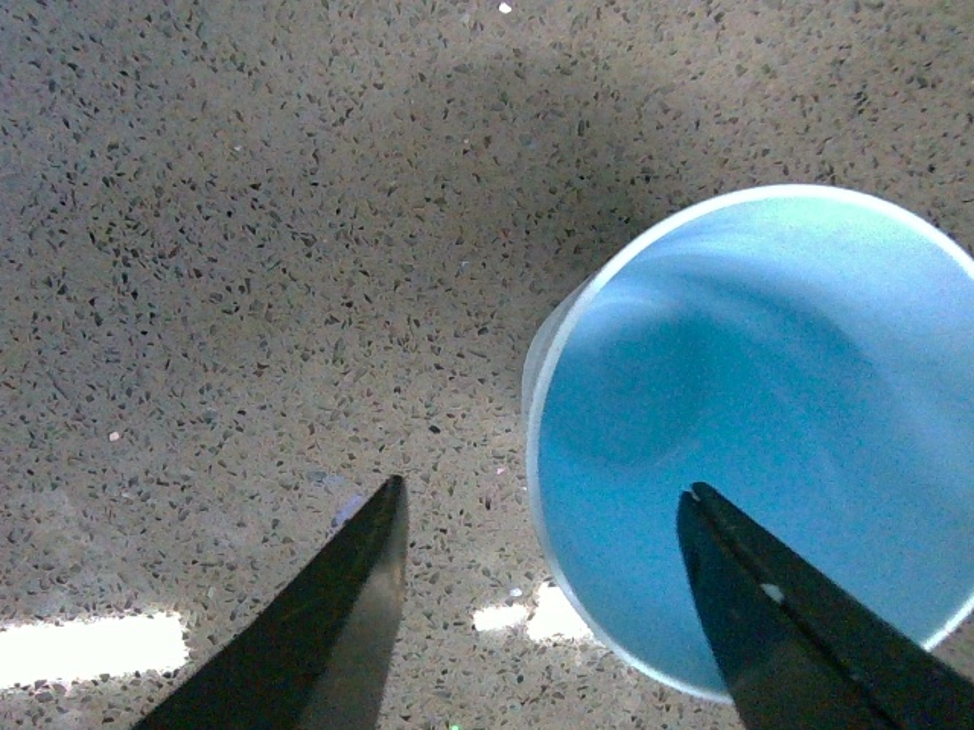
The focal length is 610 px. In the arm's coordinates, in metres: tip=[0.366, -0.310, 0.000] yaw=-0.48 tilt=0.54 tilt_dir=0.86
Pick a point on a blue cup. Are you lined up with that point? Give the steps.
Blue cup: pixel (772, 349)
Where the gripper would land: (539, 501)
Error right in the image ~ 0.066 m
Error up in the image ~ 0.029 m
Image right, in the arm's axes = (cos(yaw), sin(yaw)) = (cos(-0.48), sin(-0.48)) = (0.887, -0.462)
Image up, in the arm's axes = (-sin(yaw), cos(yaw)) = (0.462, 0.887)
Move = error right * image right + error up * image up = 0.066 * (0.887, -0.462) + 0.029 * (0.462, 0.887) = (0.072, -0.005) m
Goal = tip + move = (0.366, -0.310) + (0.072, -0.005) = (0.438, -0.315) m
Distance to move = sqrt(0.072**2 + (-0.005)**2) = 0.072 m
Lined up (within 0.02 m)? 0.072 >= 0.02, so no
